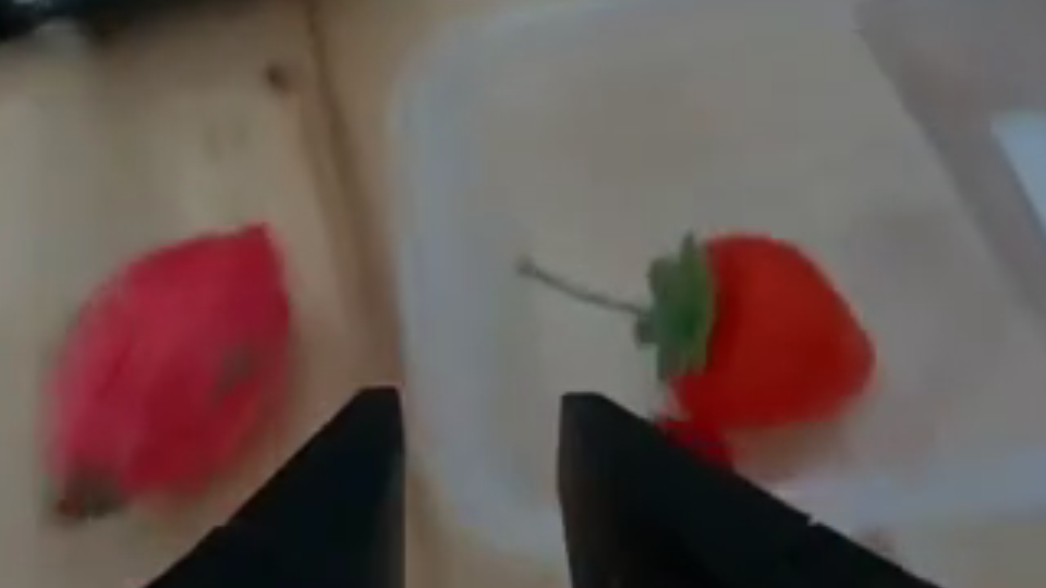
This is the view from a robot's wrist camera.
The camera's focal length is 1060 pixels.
For the strawberry near <165, 387>, the width is 5.3 cm.
The distance between the lens and the green stem near <570, 289> is 25.0 cm.
